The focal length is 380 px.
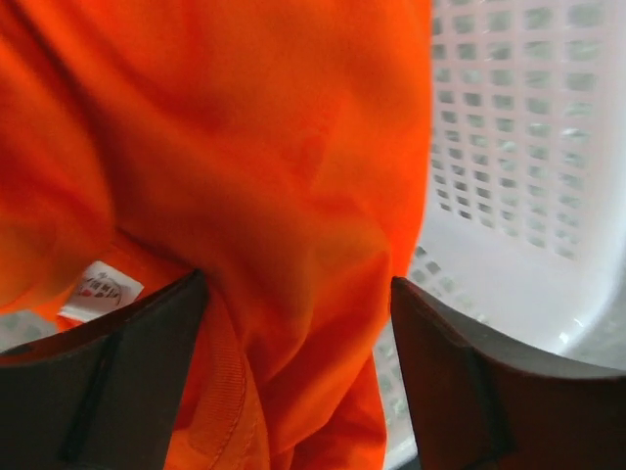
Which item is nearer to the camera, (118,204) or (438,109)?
(118,204)

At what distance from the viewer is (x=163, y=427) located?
111 mm

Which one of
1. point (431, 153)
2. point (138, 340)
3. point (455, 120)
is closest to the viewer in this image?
point (138, 340)

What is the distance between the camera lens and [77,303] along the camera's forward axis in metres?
0.127

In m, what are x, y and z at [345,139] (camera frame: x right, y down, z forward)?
(0.012, -0.034, 0.131)

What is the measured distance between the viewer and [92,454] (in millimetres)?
78

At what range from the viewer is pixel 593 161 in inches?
5.44

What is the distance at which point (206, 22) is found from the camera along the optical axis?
96 mm

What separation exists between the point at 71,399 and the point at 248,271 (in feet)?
0.237

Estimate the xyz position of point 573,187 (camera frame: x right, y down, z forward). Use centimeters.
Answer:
(10.5, -2.0, 15.2)

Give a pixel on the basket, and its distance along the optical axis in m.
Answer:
(508, 196), 0.183 m

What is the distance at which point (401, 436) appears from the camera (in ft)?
0.628

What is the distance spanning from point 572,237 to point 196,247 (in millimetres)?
159

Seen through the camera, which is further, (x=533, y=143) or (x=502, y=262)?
(x=502, y=262)

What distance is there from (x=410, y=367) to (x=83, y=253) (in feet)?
0.347

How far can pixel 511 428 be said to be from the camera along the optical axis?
60 millimetres

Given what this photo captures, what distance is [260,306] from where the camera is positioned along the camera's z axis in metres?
0.145

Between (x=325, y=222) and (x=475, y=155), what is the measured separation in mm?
95
